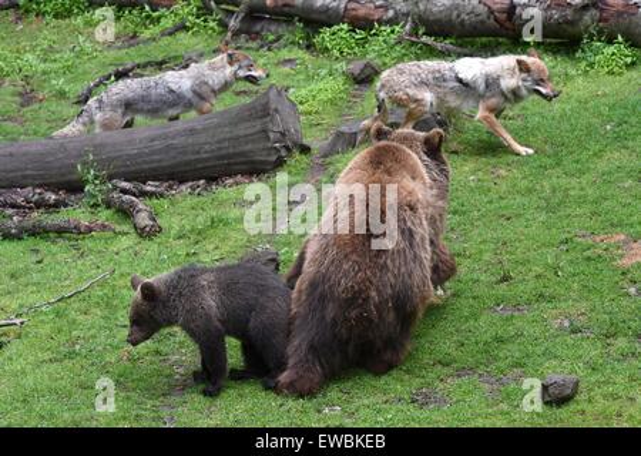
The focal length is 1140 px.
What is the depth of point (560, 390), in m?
8.680
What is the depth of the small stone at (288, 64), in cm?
2060.9
